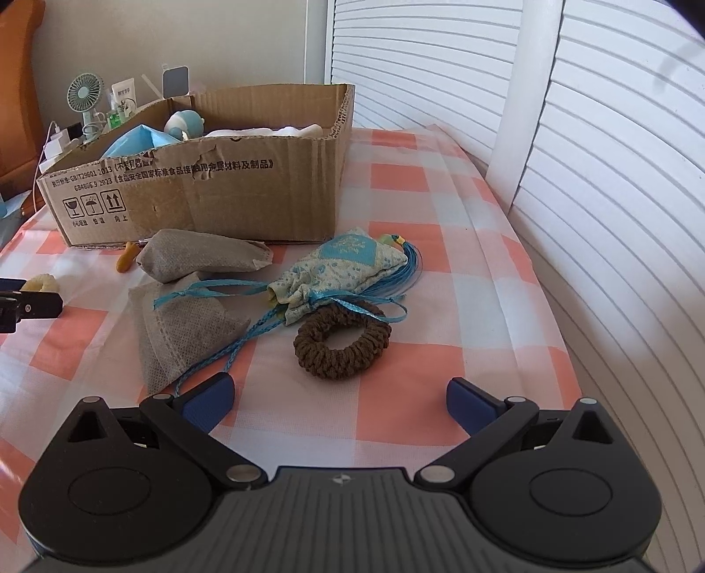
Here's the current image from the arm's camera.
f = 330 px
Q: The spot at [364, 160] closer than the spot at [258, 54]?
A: yep
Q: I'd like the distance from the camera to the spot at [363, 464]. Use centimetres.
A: approx. 12.2 centimeters
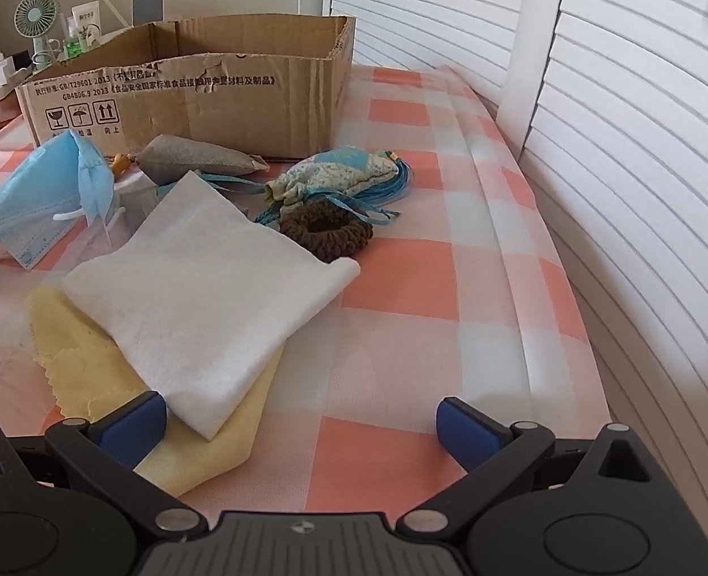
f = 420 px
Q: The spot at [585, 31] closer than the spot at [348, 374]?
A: nope
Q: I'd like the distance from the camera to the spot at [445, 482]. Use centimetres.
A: approx. 13.4 centimeters
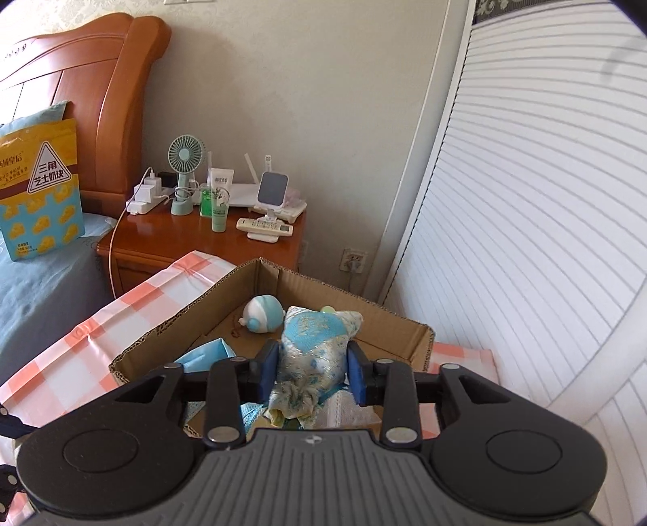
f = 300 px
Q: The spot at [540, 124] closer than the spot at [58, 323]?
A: yep
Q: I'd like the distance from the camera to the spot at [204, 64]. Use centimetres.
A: approx. 66.7 centimeters
